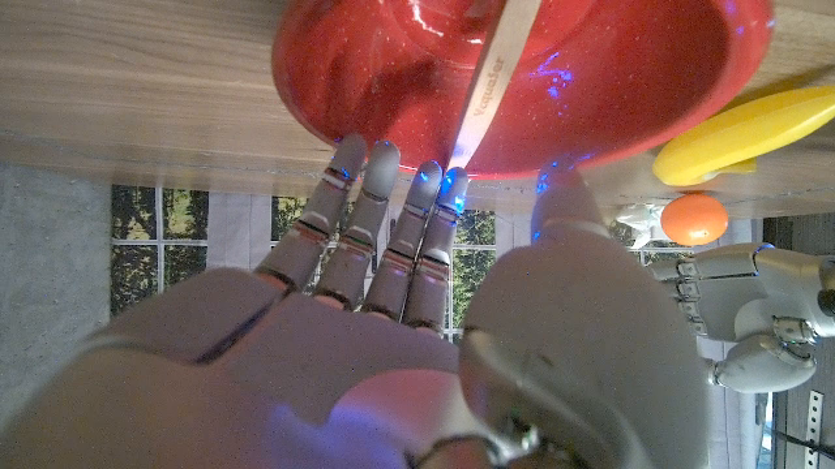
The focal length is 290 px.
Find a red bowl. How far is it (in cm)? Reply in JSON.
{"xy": [390, 72], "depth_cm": 15.3}
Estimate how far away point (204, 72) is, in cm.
19.9
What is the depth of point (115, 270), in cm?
70.7
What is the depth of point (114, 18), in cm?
15.6
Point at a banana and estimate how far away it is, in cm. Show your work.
Location: (744, 130)
Endpoints: (735, 107), (754, 156)
Span in pixels = sqrt((754 - 735)**2 + (156 - 107)**2) = 53 px
Actual span ~ 3.4 cm
Depth = focal length * actual span / span in pixels = 290 * 3.4 / 53 = 18.6 cm
